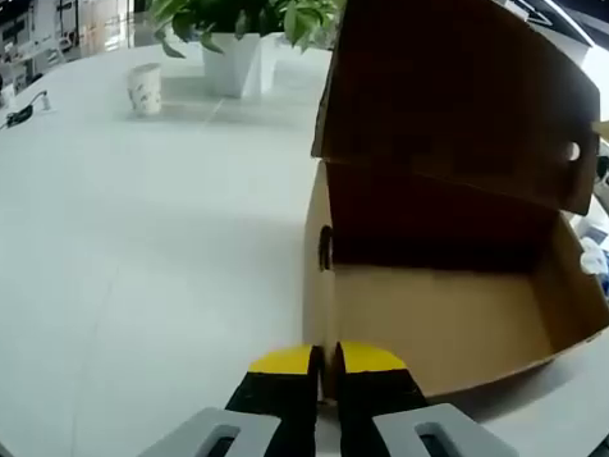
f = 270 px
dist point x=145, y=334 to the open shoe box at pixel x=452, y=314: 25.7 centimeters.
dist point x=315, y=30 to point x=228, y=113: 19.9 centimeters.
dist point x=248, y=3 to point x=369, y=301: 42.0 centimeters.
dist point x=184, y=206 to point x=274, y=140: 16.4 centimeters.
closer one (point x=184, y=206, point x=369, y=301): Point x=369, y=301.
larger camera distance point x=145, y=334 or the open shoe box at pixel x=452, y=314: The open shoe box at pixel x=452, y=314.
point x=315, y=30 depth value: 35.4 centimeters.
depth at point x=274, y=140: 36.3 centimeters.
